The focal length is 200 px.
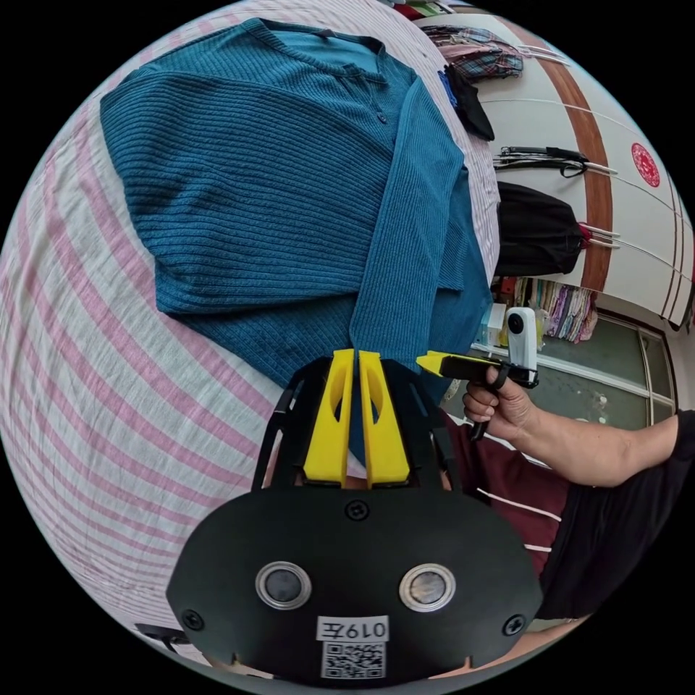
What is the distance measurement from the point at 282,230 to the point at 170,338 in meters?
0.107

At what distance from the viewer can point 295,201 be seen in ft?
0.407

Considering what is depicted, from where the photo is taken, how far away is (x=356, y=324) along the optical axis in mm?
195

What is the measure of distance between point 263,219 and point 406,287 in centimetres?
16.6

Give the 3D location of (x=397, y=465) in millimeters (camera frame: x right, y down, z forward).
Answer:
(16, 40, 63)

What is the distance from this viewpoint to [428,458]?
0.064 meters

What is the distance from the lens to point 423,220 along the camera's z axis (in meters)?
0.230

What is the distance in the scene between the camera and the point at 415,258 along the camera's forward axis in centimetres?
22.5

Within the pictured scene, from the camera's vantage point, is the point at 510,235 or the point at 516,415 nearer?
the point at 516,415

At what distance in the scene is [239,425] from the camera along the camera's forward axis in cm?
14.4

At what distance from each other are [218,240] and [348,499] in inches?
5.56

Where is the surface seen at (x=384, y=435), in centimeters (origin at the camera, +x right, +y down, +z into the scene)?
(1.3, 3.2, 7.4)

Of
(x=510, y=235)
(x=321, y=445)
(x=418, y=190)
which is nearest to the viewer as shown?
(x=321, y=445)

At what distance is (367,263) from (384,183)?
3.81 inches

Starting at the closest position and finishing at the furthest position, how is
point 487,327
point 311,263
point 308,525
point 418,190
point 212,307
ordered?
point 308,525
point 212,307
point 311,263
point 418,190
point 487,327

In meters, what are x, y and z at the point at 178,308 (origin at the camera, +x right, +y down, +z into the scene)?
(-0.098, -0.024, 0.089)

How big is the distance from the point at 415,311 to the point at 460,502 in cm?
21.6

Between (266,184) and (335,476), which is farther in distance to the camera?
(266,184)

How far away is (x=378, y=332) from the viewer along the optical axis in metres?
0.210

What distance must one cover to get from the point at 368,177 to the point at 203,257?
16.8cm

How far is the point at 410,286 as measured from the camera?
0.226 meters

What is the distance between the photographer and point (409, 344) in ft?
0.765

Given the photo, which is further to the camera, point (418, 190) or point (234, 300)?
point (418, 190)
